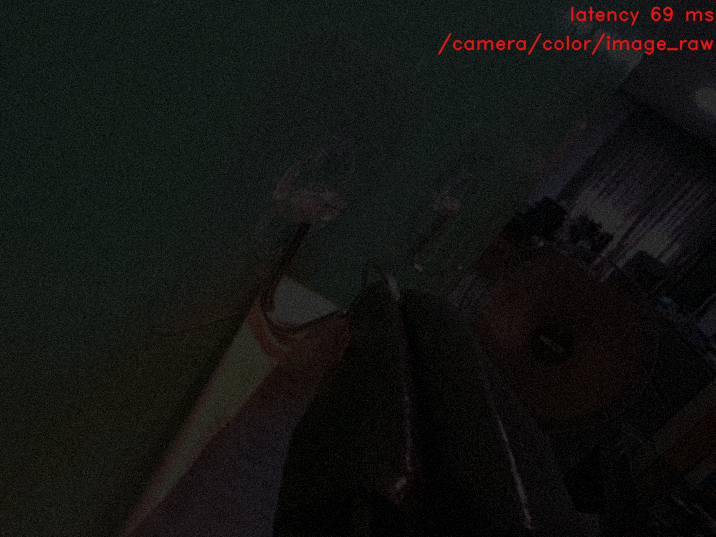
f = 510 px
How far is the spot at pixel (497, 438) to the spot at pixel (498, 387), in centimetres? Straight line: 1.0 cm.
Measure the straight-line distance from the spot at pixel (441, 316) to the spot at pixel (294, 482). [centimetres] About 3.5 cm.
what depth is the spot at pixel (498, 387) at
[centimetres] Depth: 7.0 cm.
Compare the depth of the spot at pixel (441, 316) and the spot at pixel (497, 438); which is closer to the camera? I'd say the spot at pixel (497, 438).
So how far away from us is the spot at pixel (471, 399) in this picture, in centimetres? Approximately 6.6 cm.
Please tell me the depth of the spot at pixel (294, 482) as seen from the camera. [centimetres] 6.3 cm from the camera.
